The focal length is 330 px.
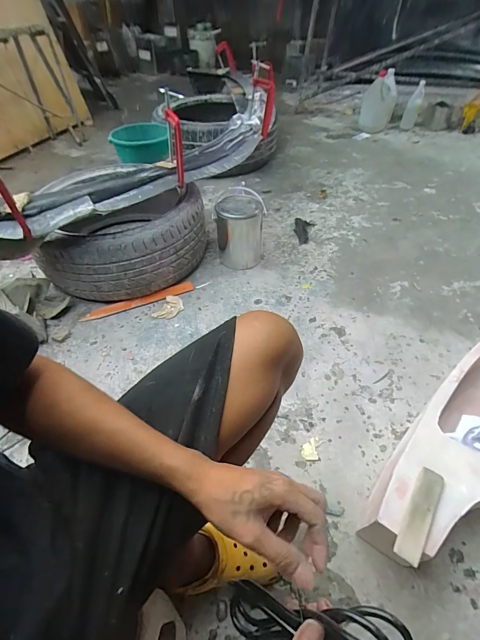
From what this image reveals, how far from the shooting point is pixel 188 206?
1084 mm

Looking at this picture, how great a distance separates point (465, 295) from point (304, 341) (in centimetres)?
58.5

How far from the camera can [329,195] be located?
62.96 inches

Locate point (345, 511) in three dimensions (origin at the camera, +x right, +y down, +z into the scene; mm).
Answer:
(213, 387, 661)

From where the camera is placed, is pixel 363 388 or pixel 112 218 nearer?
pixel 363 388

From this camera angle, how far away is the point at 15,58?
1.61 meters

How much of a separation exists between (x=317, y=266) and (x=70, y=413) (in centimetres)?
103.3

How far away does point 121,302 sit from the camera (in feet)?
3.49

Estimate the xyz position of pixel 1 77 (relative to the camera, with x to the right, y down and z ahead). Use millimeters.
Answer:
(-1185, -1205, 1622)

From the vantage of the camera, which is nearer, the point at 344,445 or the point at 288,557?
the point at 288,557

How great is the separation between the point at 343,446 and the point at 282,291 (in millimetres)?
534

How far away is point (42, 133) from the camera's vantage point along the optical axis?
1.97 metres

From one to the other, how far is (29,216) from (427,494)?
104.8 centimetres

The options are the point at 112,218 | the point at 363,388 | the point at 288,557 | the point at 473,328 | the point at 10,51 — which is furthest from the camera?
the point at 10,51

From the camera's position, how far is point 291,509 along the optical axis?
0.31 meters

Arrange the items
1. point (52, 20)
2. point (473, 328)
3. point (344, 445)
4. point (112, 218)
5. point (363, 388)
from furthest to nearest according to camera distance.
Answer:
point (52, 20), point (112, 218), point (473, 328), point (363, 388), point (344, 445)

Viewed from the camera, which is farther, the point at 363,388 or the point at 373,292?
the point at 373,292

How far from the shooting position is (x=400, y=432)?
2.519ft

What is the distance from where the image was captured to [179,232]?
1013mm

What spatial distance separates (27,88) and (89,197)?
58.67 inches

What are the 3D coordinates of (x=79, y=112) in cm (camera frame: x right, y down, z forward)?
(-99.6, -128.7, 202.6)

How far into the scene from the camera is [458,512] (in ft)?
1.78

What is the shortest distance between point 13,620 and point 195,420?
21.2cm
